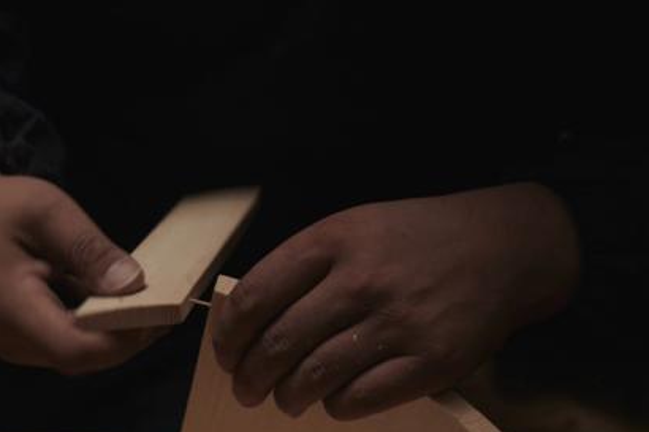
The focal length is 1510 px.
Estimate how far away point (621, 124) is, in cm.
63.7
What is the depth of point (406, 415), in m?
0.552
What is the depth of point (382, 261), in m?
0.552
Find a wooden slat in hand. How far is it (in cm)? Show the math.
Position in the image: (176, 261)
Edges: (97, 329), (255, 187)
Apparent size = √((255 - 97)² + (329 - 187)²) = 212 px
Actual size ≈ 8.2 cm
Depth = focal length × actual size / apparent size = 1510 × 8.2 / 212 = 58.4 cm
